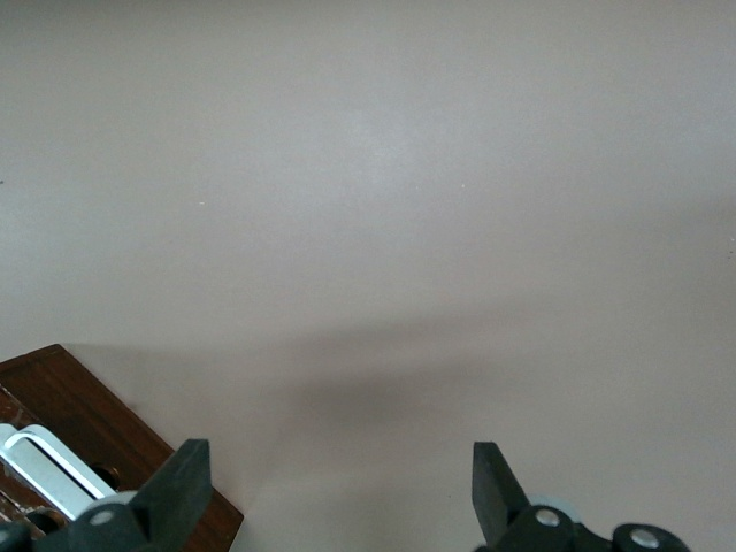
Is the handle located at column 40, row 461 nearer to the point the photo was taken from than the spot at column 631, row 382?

Yes

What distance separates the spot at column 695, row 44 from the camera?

524 mm

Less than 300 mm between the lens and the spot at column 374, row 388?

No

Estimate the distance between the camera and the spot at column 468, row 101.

541 mm

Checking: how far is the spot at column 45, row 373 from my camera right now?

546 mm

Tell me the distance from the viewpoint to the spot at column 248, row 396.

608 mm

